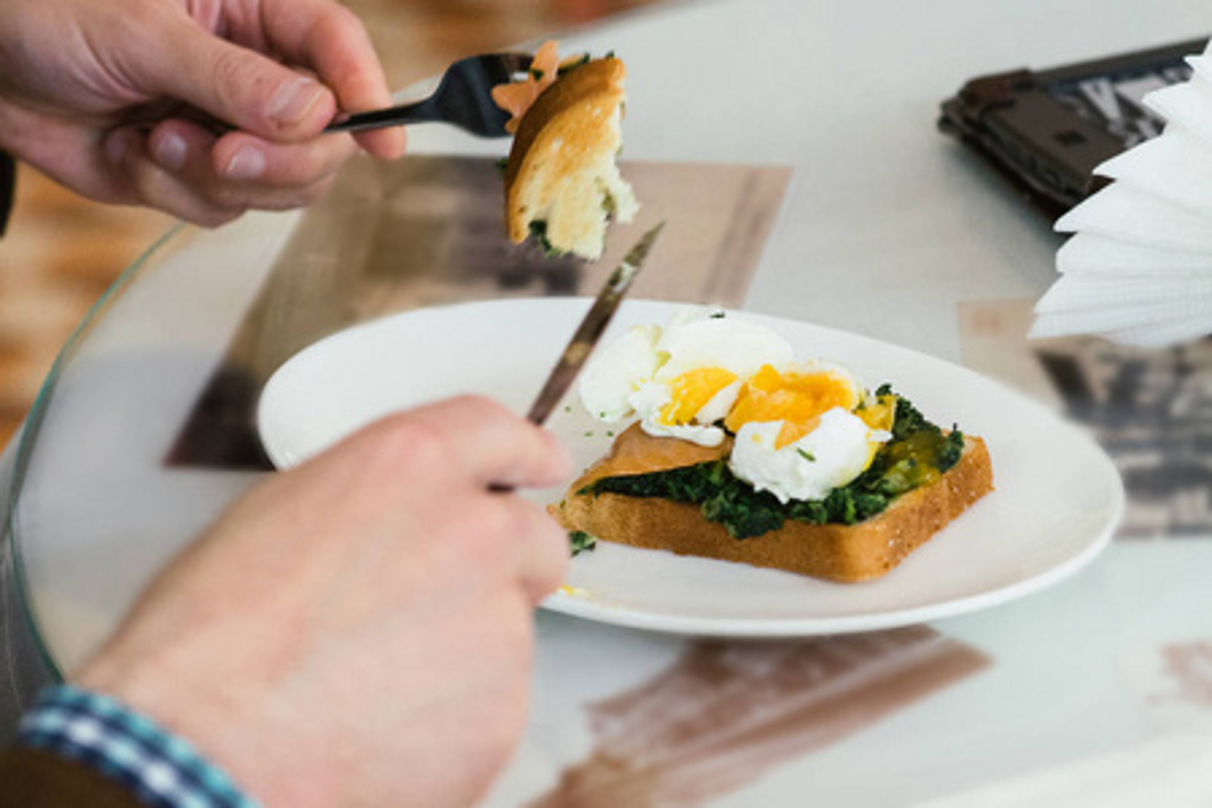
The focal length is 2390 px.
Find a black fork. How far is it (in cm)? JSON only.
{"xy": [453, 101], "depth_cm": 83.6}
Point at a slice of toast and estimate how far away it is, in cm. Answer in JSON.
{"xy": [774, 545], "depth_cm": 68.9}
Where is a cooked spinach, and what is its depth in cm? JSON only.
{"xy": [838, 507], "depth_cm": 68.7}
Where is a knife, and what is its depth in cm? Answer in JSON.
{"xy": [591, 327], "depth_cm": 63.6}
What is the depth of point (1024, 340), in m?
0.801
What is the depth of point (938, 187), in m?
0.912
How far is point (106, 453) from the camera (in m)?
0.770
